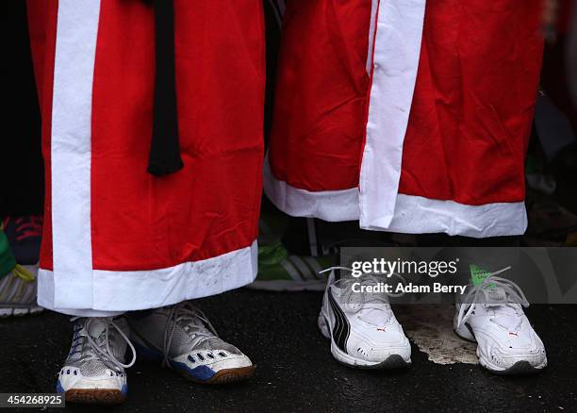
<question>Find the distance between the shoe sole @ (x=212, y=380) and the camera. [metres]</question>
<answer>1.53 meters</answer>
<question>Estimate the distance that separates the shoe sole @ (x=212, y=380) and the pair of white running shoes @ (x=471, y=322). [metres]</question>
<answer>0.44 meters</answer>
<question>Depth estimate for the white athletic sneaker @ (x=188, y=344), please. [metres]</question>
<answer>1.57 meters</answer>
